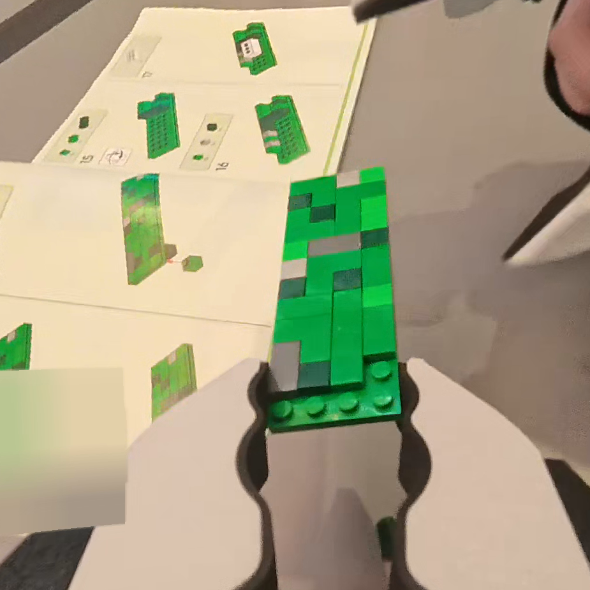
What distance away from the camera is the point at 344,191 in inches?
6.90

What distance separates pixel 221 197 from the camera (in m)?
0.264

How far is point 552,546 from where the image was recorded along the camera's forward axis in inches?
2.68

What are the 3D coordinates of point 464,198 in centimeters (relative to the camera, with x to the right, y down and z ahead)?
(8.6, -4.5, 27.1)

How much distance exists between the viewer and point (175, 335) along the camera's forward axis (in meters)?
0.226

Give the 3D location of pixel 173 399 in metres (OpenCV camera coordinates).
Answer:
(-0.049, 0.044, 0.206)

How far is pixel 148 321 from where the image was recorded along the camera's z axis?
23.2 centimetres

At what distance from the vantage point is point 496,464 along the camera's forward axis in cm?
8.5

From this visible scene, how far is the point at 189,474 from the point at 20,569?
0.091ft

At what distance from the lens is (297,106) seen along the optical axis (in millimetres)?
340

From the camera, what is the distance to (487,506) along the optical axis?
2.99 inches

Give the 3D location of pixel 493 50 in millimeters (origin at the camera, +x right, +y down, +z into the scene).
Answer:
(130, -152, 365)

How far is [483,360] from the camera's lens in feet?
0.666
